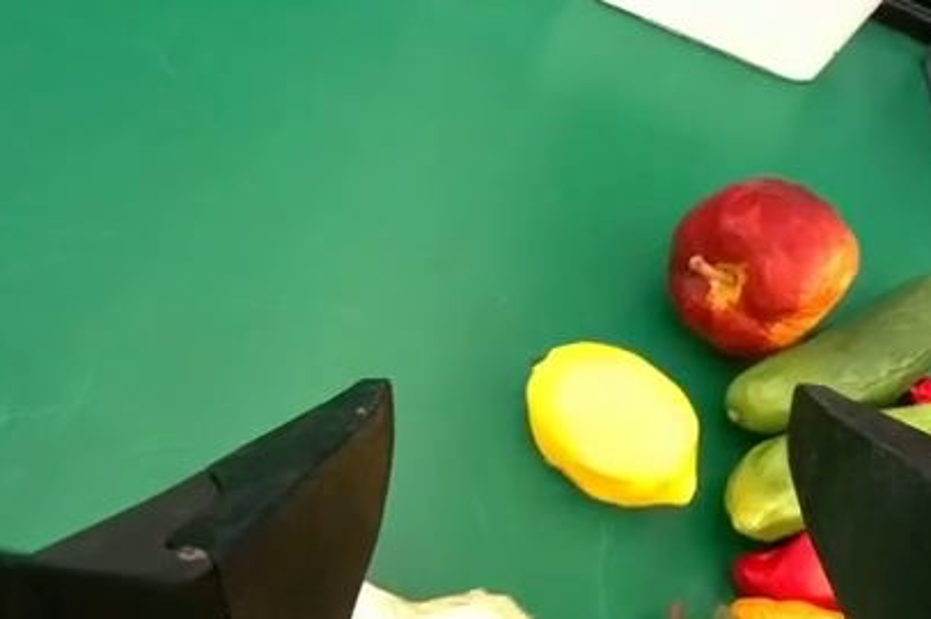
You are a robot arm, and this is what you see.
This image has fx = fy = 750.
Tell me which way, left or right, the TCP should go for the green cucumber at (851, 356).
I'm going with right.

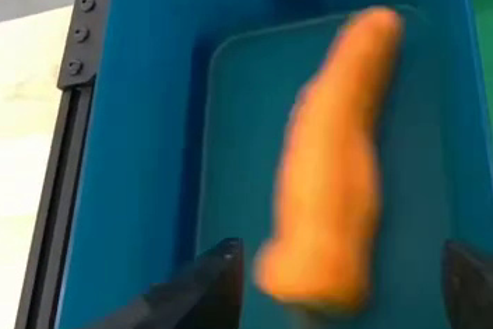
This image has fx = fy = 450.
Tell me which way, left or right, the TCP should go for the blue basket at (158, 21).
I'm going with left.

